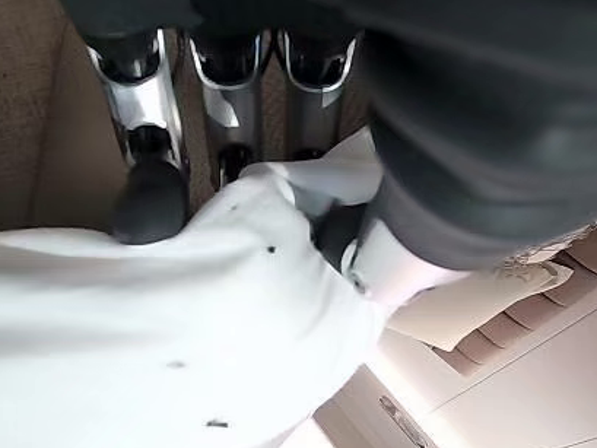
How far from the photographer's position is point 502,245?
0.10m

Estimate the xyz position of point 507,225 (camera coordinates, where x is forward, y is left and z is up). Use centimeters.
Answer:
(9.2, -3.9, -0.1)

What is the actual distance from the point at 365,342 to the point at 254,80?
0.311 feet

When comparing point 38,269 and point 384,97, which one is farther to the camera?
point 38,269

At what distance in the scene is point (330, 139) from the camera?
0.16 metres

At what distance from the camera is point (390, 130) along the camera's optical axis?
3.52 inches

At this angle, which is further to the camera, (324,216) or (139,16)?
(324,216)

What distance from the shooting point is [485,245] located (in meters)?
0.10

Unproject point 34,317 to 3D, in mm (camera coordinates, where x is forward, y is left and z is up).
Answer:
(117, 73, -26)

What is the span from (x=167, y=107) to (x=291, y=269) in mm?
59

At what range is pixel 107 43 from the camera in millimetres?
101

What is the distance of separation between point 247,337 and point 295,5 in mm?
91

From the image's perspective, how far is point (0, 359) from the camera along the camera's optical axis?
12.0cm

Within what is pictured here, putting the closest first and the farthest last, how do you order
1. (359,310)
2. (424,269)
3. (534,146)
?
(534,146) < (424,269) < (359,310)

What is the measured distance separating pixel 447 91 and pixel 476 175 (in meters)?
0.02

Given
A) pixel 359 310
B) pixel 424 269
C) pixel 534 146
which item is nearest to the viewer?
pixel 534 146

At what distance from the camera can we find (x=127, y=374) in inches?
5.21

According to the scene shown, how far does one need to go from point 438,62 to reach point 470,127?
11mm

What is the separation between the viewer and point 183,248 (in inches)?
5.18

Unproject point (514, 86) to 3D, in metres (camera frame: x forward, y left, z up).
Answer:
(0.066, -0.028, 0.017)

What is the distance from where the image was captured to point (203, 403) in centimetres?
14.4
